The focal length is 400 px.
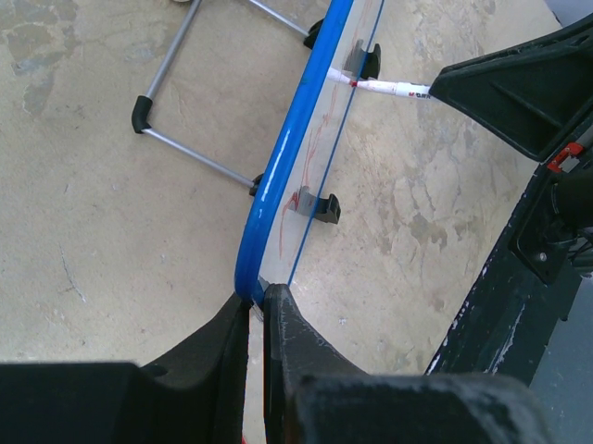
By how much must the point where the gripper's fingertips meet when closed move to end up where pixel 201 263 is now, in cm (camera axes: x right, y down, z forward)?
(-5.6, 0.4, 13.7)

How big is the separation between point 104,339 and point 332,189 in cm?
20.9

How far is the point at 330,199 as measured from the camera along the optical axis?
31.1cm

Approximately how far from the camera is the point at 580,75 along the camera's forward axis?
0.22 meters

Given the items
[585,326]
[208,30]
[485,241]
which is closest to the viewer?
[208,30]

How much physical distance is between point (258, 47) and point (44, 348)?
0.894ft

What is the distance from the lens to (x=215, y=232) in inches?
11.53

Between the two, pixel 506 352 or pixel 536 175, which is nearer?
pixel 506 352

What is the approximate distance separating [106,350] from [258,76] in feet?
0.77

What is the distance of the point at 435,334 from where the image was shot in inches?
14.62

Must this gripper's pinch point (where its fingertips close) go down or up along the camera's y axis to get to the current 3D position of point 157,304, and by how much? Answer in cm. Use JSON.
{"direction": "down", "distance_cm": 3.1}

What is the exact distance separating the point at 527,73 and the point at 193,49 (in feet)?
0.76

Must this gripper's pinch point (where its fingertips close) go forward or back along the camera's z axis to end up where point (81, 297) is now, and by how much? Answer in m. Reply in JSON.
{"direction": "forward", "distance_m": 0.100}

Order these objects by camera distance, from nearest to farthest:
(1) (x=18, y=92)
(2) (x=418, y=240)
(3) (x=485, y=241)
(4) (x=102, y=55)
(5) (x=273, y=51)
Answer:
(1) (x=18, y=92)
(4) (x=102, y=55)
(5) (x=273, y=51)
(2) (x=418, y=240)
(3) (x=485, y=241)

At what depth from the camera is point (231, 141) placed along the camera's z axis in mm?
309

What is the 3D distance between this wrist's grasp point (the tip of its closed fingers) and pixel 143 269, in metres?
0.15

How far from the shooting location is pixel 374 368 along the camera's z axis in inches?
13.25

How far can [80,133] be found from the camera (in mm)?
262

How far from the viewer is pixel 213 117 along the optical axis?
306 millimetres

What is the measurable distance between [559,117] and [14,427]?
27.4 cm

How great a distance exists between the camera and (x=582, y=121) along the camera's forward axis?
0.715 ft

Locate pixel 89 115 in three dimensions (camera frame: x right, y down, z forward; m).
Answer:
(-0.142, -0.073, 0.267)

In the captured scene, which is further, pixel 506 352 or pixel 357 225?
pixel 506 352

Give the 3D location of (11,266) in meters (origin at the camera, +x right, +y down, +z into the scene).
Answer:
(-0.173, 0.027, 0.233)

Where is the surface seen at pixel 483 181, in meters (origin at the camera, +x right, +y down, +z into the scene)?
(0.200, -0.043, 0.432)

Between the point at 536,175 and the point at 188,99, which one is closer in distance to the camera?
the point at 188,99

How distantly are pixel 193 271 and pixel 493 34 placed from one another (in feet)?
1.48
